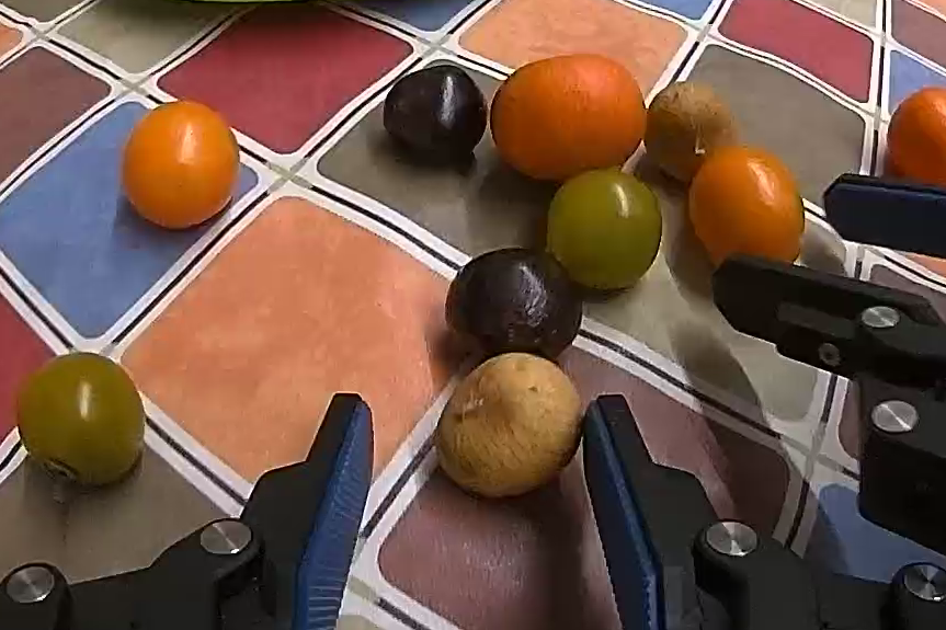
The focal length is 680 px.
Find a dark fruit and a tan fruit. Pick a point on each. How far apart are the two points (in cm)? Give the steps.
Dark fruit: at (513, 304), depth ~ 13.4 cm
Tan fruit: at (510, 424), depth ~ 11.3 cm
Gap in the image plane ~ 1.9 cm
Depth gap = 13.4 - 11.3 = 2.1 cm
Straight-line distance = sqrt(gap in the image plane**2 + depth gap**2) = sqrt(1.9**2 + 2.1**2) = 2.8 cm
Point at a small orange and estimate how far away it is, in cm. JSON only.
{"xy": [745, 207], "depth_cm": 15.1}
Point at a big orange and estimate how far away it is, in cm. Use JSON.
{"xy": [568, 114], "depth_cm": 15.6}
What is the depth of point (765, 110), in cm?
21.3
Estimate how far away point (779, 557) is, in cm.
7.0
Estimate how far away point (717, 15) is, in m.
0.254
